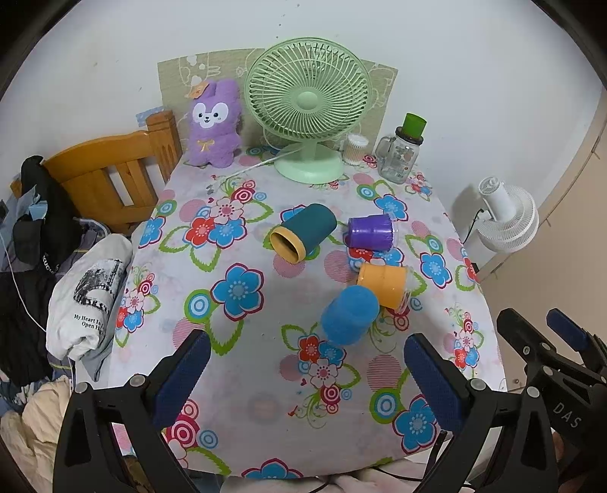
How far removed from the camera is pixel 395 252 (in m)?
0.430

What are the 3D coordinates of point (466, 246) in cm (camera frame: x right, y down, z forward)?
(93.6, -10.2, 112.4)

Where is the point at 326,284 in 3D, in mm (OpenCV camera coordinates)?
(33, 33, 377)

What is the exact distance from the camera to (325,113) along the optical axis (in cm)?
33.4

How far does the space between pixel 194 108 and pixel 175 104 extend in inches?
3.77

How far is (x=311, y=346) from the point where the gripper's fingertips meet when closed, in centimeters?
20.7

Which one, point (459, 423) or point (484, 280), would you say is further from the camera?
point (484, 280)

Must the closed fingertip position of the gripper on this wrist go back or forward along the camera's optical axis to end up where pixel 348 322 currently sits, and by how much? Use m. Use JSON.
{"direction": "forward", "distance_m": 0.139}

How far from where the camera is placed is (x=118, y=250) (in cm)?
50.2

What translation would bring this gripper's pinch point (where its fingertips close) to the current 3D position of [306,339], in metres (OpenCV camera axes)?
(0.001, 0.073, 0.194)

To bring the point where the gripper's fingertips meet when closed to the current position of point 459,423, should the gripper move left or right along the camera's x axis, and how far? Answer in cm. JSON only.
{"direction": "right", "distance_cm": 5.2}

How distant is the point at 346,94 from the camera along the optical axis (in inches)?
11.90

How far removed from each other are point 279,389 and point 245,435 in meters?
0.083

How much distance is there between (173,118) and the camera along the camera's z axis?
447 millimetres

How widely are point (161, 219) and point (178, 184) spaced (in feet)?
0.378

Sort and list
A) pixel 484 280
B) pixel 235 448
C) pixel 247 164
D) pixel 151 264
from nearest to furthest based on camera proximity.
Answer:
1. pixel 235 448
2. pixel 151 264
3. pixel 247 164
4. pixel 484 280

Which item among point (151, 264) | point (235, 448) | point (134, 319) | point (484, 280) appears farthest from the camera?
point (484, 280)

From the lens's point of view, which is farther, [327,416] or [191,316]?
[191,316]

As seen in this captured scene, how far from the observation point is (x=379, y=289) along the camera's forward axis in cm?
32.5

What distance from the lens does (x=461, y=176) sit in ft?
2.285

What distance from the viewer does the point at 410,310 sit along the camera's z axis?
1.197 feet

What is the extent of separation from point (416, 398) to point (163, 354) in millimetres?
386

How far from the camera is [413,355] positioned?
9.4 centimetres

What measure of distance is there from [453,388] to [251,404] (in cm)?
27.8

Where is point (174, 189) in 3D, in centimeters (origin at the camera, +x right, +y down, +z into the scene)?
(-30.8, -17.6, 46.5)

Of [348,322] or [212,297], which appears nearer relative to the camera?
[348,322]

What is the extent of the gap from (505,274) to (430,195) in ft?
3.378
